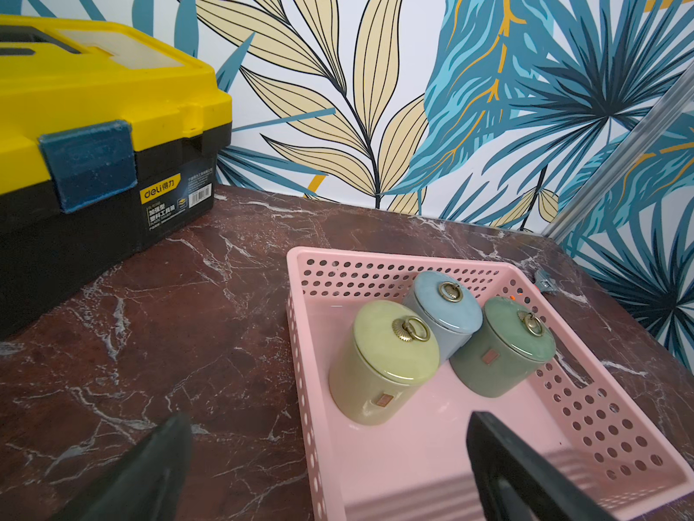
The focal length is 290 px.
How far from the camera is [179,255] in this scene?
1.156ft

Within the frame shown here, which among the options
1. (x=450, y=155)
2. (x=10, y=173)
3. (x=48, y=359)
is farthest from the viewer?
(x=450, y=155)

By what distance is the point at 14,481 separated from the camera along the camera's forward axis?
0.590 ft

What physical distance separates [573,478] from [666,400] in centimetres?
29.4

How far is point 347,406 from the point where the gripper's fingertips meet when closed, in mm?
198

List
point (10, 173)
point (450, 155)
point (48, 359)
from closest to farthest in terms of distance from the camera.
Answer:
point (10, 173)
point (48, 359)
point (450, 155)

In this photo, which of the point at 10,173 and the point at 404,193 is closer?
the point at 10,173

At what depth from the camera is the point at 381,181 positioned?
23.77 inches

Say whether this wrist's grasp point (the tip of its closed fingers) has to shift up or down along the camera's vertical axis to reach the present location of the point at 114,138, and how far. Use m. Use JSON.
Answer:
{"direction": "up", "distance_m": 0.143}

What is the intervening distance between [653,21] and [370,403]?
2.579 feet

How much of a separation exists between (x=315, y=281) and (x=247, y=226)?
16.2 centimetres

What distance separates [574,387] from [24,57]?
59.8cm

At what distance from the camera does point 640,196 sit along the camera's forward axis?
0.692 meters

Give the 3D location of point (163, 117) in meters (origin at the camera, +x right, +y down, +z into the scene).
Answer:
(-0.172, -0.125, 0.261)

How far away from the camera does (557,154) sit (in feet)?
2.257

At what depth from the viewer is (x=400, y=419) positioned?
11.97 inches

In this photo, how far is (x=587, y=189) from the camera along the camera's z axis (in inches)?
30.27

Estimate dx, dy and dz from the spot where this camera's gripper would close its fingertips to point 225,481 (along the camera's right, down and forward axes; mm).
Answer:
(-88, 110, 125)

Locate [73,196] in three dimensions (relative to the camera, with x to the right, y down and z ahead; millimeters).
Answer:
(-212, -47, 213)

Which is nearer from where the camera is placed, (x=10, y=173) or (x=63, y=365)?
(x=10, y=173)

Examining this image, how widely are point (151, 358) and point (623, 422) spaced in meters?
0.474

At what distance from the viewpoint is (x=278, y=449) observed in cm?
24.8

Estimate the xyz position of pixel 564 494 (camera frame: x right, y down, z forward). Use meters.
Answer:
(0.046, 0.046, 0.065)

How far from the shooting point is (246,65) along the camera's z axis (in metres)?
0.415

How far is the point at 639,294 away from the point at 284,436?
0.820 m

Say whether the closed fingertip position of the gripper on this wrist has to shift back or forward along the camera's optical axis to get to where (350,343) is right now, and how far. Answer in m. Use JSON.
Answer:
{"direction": "forward", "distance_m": 0.162}
